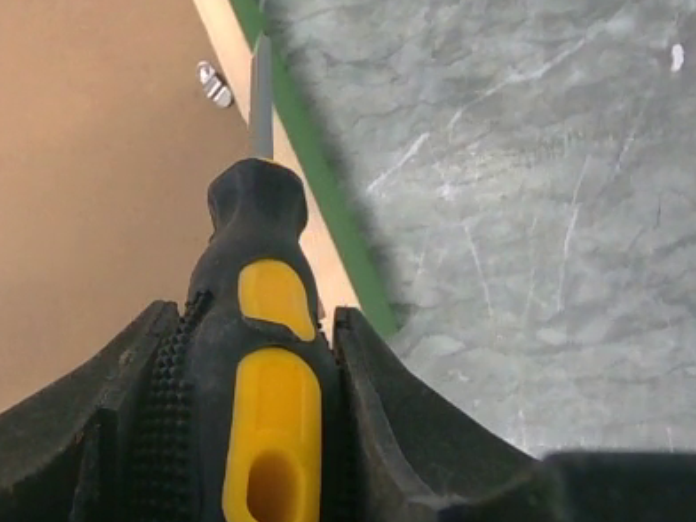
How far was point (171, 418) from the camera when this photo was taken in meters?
0.10

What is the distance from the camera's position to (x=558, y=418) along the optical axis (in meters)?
0.27

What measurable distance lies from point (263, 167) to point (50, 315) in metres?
0.26

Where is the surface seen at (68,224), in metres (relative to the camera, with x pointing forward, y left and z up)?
(0.357, 0.133, 0.017)

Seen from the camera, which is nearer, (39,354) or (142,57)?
(142,57)

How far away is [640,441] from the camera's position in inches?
10.05

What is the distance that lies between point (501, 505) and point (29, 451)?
0.06m

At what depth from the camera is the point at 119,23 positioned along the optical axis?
32.8 centimetres

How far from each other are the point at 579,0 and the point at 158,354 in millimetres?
195

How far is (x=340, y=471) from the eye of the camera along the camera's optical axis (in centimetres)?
8.0

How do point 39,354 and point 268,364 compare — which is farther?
point 39,354

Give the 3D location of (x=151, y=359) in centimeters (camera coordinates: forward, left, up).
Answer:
(10.9, 2.8, -1.4)

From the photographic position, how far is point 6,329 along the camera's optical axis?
15.25 inches

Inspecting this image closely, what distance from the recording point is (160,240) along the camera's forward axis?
33.0 cm

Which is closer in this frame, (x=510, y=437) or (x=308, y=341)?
(x=308, y=341)

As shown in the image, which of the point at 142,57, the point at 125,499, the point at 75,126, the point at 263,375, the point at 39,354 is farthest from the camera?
the point at 39,354

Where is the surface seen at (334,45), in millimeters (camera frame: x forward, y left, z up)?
(290, 6, 82)

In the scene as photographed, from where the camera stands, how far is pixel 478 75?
0.27 meters

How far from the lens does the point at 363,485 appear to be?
0.07 m

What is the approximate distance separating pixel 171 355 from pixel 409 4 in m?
0.20

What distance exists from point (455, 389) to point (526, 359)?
0.03 metres

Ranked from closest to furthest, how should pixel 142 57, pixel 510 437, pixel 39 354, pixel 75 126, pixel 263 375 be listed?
1. pixel 263 375
2. pixel 510 437
3. pixel 142 57
4. pixel 75 126
5. pixel 39 354

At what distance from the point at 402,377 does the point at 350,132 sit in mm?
199
